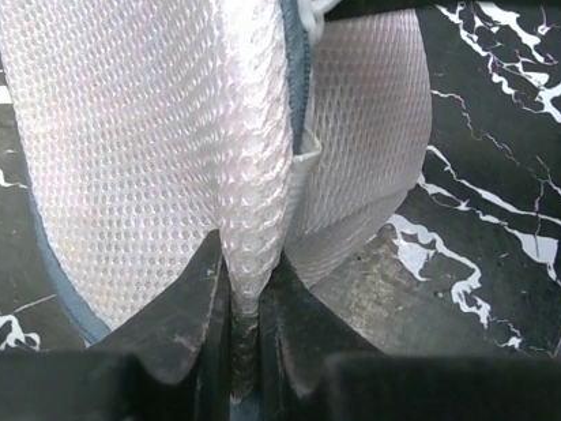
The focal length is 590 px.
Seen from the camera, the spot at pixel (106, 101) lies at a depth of 6.0 in.
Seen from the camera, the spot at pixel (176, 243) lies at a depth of 5.5 in.
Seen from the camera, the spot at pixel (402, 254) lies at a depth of 10.8 in.
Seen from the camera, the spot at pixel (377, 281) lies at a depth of 10.7 in.
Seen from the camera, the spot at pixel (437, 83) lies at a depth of 11.4 in.
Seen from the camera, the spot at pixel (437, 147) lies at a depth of 11.2 in.
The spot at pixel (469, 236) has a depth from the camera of 11.0 in.
